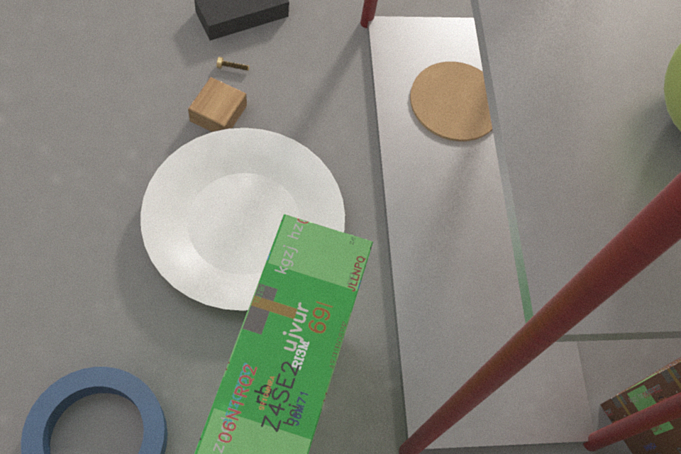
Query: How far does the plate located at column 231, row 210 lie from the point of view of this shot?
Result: About 70.4 cm from the camera.
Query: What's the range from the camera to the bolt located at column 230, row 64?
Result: Maybe 76.9 cm.
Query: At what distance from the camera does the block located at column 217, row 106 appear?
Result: About 72.7 cm.
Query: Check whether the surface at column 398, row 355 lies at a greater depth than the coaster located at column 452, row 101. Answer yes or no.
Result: no
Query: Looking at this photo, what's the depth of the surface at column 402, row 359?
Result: 65.1 cm, roughly.
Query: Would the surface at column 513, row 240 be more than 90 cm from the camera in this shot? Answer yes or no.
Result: no
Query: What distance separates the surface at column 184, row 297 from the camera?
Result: That's 66.8 cm.
